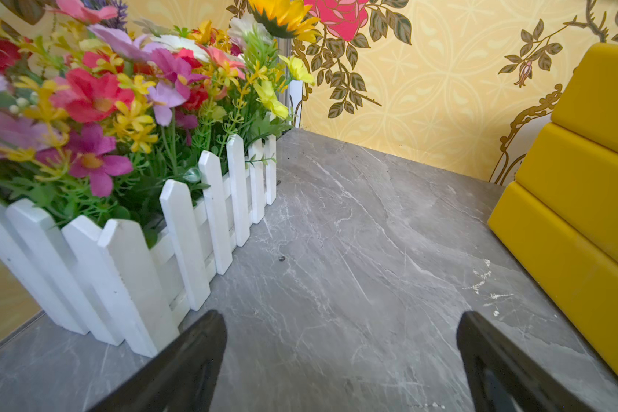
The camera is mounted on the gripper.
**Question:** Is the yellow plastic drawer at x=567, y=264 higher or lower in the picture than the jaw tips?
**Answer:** Higher

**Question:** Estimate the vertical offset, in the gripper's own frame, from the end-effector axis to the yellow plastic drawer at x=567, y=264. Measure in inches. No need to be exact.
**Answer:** Down: 4in

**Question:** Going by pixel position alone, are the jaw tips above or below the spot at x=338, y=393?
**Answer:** Above

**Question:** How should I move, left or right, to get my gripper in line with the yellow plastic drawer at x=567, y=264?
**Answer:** Right

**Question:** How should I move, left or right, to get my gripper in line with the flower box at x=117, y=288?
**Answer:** Left

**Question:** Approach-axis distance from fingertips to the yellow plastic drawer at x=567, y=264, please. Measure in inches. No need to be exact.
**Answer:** 5in

